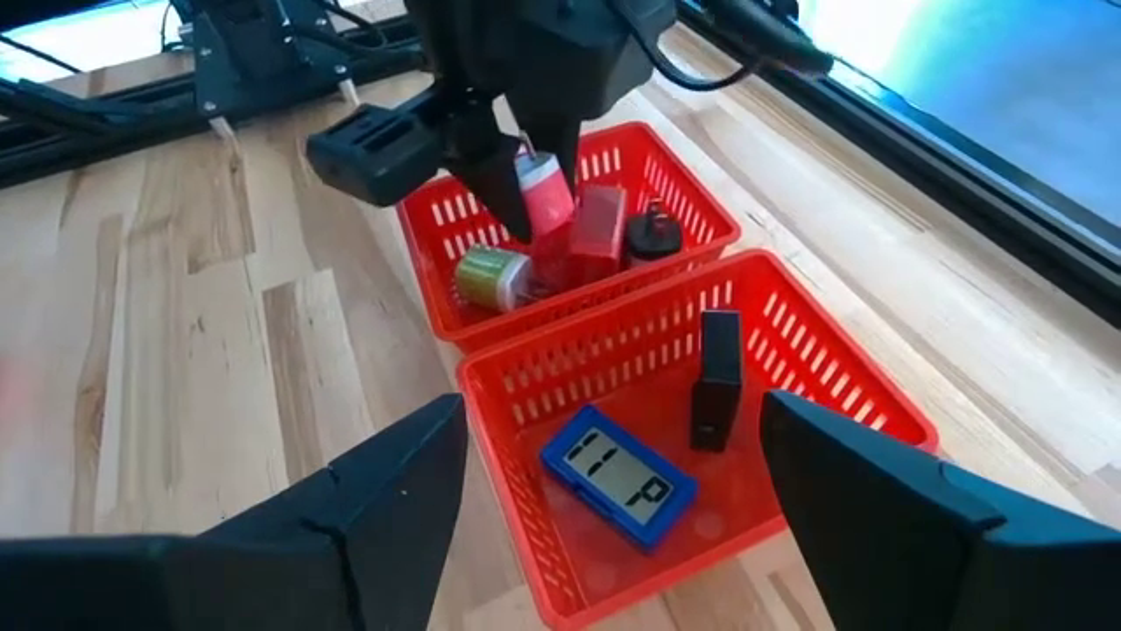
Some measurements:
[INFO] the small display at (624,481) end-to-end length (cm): 6.1
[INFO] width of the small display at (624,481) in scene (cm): 3.3
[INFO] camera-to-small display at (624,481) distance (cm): 24.3
